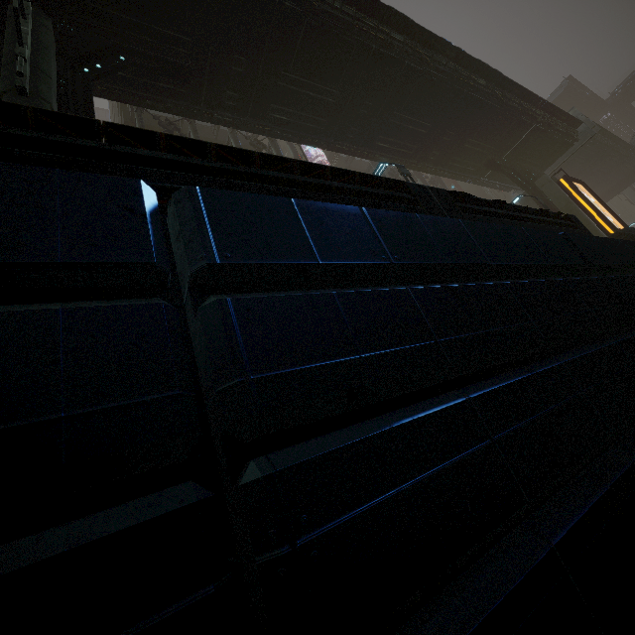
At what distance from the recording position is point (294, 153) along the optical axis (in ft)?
83.3

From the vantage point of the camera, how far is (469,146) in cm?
1909

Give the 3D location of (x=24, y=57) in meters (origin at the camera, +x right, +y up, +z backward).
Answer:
(-5.46, 4.85, -5.92)

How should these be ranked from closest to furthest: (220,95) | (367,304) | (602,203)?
(367,304) < (220,95) < (602,203)

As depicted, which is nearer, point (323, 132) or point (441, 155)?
point (323, 132)

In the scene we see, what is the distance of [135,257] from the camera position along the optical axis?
1.72 m

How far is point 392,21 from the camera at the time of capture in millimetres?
12602

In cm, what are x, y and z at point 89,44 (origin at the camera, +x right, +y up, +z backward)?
(-621, 746, -866)

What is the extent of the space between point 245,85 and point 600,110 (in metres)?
60.9

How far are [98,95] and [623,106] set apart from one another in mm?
71410

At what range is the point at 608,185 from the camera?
36.8 m

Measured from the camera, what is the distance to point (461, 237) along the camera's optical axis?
140 inches

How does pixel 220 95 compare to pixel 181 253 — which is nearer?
pixel 181 253

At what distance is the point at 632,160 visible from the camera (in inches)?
1337

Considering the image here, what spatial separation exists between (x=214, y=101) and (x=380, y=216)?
12.6 m

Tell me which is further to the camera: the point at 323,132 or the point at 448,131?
the point at 448,131

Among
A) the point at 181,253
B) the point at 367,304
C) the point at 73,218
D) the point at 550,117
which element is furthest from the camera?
the point at 550,117

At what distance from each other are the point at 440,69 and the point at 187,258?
17.5m

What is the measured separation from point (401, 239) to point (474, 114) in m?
19.1

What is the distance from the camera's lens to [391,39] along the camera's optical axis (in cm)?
1277

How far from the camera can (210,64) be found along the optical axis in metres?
11.1

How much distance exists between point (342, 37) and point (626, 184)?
43220 millimetres

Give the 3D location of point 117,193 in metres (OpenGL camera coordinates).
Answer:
(-1.19, 0.74, -1.89)
